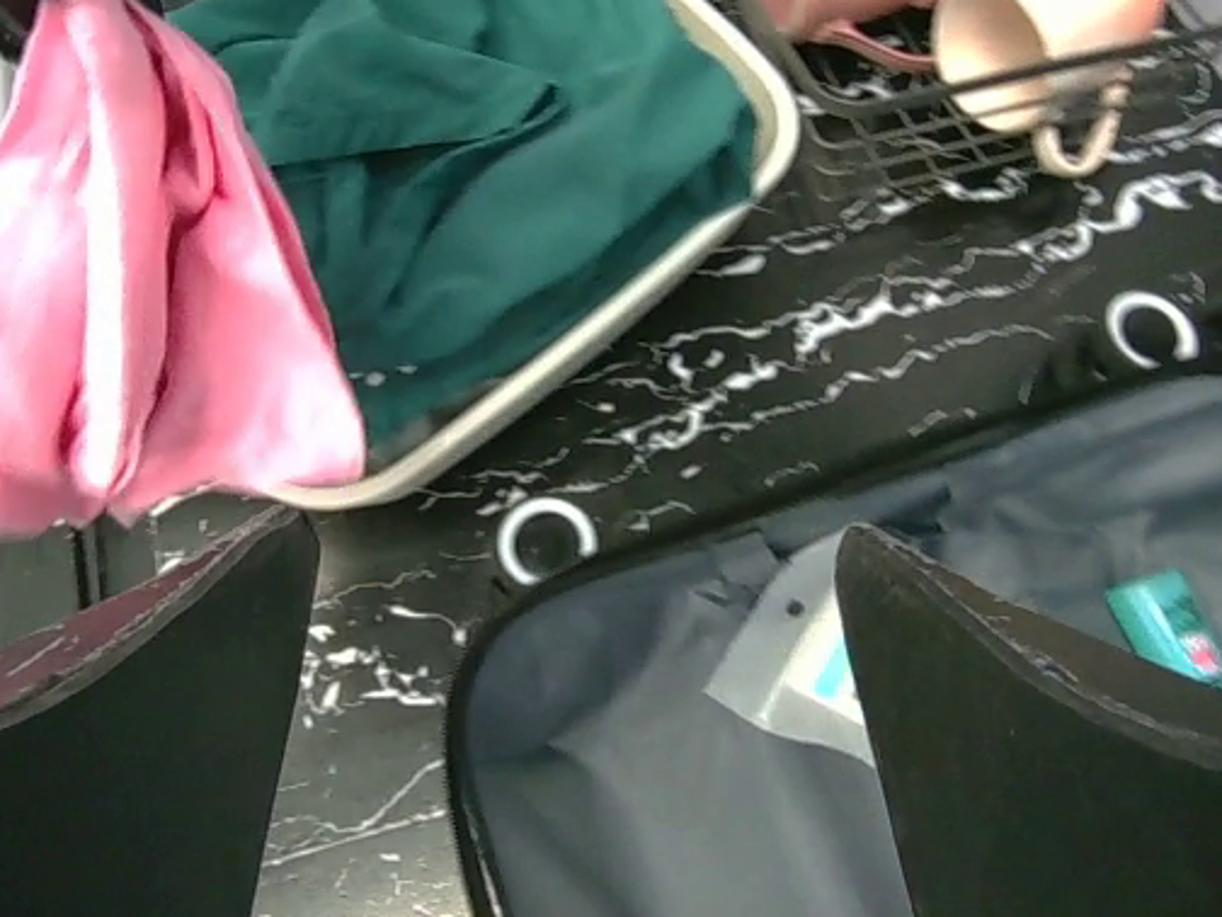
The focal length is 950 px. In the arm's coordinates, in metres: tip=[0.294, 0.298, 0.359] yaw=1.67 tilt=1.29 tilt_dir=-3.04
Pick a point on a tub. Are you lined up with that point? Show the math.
Tub: pixel (772, 141)
Spot straight below the gripper: (596, 757)
Gap right in the picture ≈ 0.098 m
Gap up in the picture ≈ 0.298 m
Picture right, in the arm's axes = (cos(yaw), sin(yaw)) = (cos(1.67), sin(1.67)) = (-0.099, 0.995)
Picture up, in the arm's axes = (-sin(yaw), cos(yaw)) = (-0.995, -0.099)
Move = gap right * picture right + gap up * picture up = 0.098 * (-0.099, 0.995) + 0.298 * (-0.995, -0.099) = (-0.306, 0.068) m
Target = tip + move = (0.294, 0.298) + (-0.306, 0.068) = (-0.012, 0.366) m
Distance to move = sqrt((-0.306)^2 + 0.068^2) = 0.313 m
Lined up (within 0.02 m)? 0.313 >= 0.02, so no
